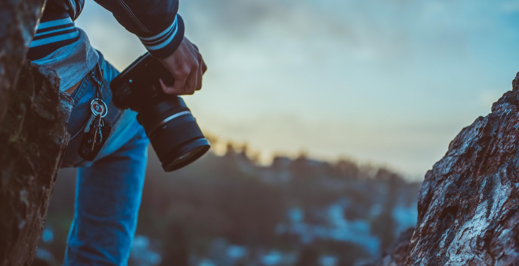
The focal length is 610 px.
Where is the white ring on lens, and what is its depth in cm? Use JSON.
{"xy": [168, 120], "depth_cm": 100.6}
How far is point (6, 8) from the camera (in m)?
0.629
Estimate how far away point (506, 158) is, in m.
0.840
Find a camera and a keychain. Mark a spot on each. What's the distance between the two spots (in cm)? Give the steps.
Camera: pixel (160, 113), depth ≈ 101.5 cm
Keychain: pixel (95, 124), depth ≈ 91.9 cm
Difference across the image ≈ 8.4 cm
Depth difference = 101.5 − 91.9 = 9.6 cm
Distance = √(difference across the image² + depth difference²) = √(8.4² + 9.6²) = 12.8 cm
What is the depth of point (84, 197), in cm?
106.6
